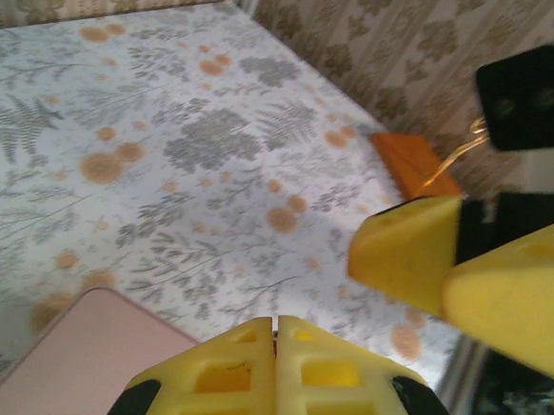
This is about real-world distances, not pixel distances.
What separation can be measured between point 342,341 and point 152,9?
29.14 inches

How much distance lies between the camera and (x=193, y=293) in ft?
1.211

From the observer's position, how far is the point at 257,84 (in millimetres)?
630

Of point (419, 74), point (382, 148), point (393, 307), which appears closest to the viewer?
point (393, 307)

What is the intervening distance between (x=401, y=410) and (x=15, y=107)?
1.667 ft

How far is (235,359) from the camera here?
0.072 metres

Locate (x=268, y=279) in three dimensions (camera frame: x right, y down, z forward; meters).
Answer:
(-0.009, 0.079, 0.411)

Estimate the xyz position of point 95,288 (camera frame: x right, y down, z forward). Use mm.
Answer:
(-126, 56, 254)

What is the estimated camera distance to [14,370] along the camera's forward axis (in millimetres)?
210

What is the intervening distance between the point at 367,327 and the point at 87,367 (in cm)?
29.7

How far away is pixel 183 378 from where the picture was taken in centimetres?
6.5

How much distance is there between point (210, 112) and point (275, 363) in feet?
1.674

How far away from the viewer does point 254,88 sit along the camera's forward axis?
622mm

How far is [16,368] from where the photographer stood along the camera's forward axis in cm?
21.1

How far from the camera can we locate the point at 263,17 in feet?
2.683

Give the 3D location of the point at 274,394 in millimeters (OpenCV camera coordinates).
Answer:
(0, 30, 60)

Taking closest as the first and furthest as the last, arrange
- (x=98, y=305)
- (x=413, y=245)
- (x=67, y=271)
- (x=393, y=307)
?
(x=413, y=245) → (x=98, y=305) → (x=67, y=271) → (x=393, y=307)

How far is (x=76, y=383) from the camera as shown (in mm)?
218

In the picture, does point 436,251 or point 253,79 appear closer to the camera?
point 436,251

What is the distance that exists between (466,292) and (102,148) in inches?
16.91

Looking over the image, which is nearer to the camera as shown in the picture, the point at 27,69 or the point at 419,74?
the point at 27,69

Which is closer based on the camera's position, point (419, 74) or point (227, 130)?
point (227, 130)

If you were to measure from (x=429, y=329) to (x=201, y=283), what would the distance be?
28.2 cm
